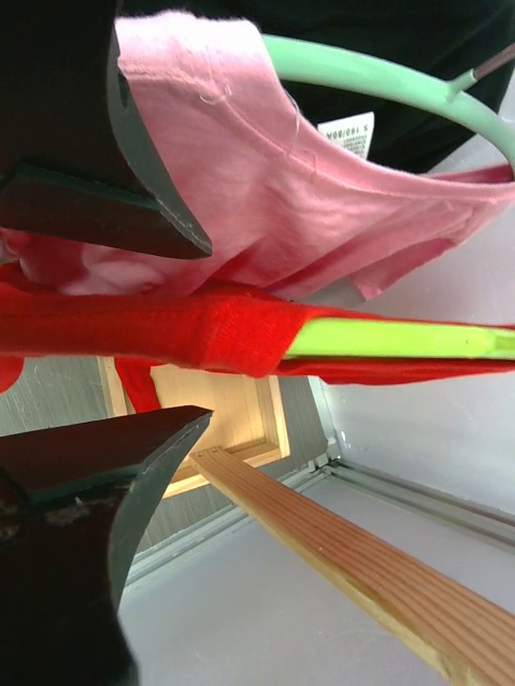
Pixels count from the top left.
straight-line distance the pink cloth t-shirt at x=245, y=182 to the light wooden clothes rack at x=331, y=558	25.0 cm
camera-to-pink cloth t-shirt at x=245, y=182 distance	19.0 cm
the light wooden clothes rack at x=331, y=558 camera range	29.1 cm
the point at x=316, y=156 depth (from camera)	17.7 cm
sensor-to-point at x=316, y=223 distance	23.7 cm
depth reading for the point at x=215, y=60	12.1 cm
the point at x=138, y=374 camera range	55.1 cm
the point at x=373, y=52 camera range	21.0 cm
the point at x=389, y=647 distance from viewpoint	41.1 cm
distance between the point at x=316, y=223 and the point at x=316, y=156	6.1 cm
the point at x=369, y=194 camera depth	22.0 cm
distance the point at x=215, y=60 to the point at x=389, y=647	49.7 cm
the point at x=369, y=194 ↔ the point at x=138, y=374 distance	41.2 cm
